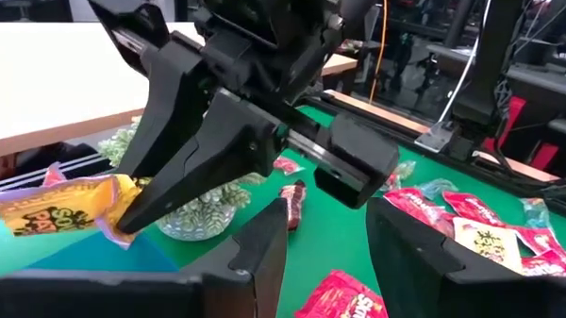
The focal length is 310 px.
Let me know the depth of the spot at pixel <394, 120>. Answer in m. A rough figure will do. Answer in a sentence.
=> The camera is separated from the spot at pixel <394, 120> by 0.74 metres.
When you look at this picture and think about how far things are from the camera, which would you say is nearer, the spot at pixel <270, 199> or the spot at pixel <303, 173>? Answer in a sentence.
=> For the spot at pixel <270, 199> versus the spot at pixel <303, 173>, closer to the camera is the spot at pixel <270, 199>.
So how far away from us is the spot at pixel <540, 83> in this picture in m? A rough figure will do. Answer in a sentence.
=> The spot at pixel <540, 83> sits 0.76 metres from the camera.
